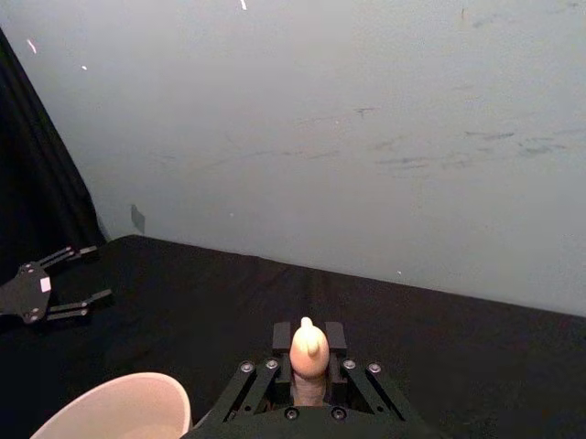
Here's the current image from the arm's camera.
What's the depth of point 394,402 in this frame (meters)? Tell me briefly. Point 394,402 is at a depth of 0.117 meters.
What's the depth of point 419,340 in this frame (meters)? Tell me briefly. Point 419,340 is at a depth of 0.362 meters.
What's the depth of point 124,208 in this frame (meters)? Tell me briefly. Point 124,208 is at a depth of 0.848 meters.
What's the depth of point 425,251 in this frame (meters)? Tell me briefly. Point 425,251 is at a depth of 0.422 meters.
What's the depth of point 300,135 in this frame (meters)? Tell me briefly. Point 300,135 is at a depth of 0.455 meters.
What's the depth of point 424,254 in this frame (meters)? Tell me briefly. Point 424,254 is at a depth of 0.425 meters.
